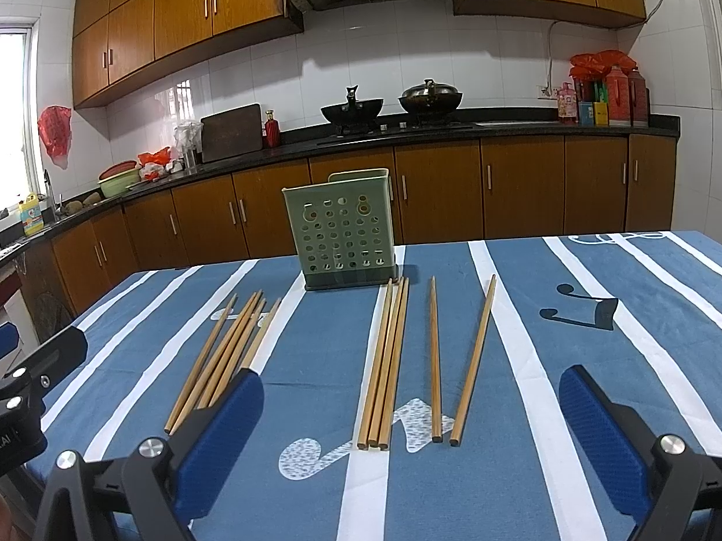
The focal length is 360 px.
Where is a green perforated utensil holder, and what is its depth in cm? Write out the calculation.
Position in the image: (343, 231)
Edges: (294, 241), (392, 224)
Size in pixels = √((392 - 294)² + (241 - 224)²) = 99 px
True size ≈ 13.0 cm
Distance from the camera = focal length × true size / size in pixels = 360 × 13.0 / 99 = 47.3 cm
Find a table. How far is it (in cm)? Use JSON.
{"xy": [676, 359], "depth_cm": 26.7}
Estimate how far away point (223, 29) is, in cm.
131.6
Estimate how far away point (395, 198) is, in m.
1.56
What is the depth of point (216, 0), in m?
1.23
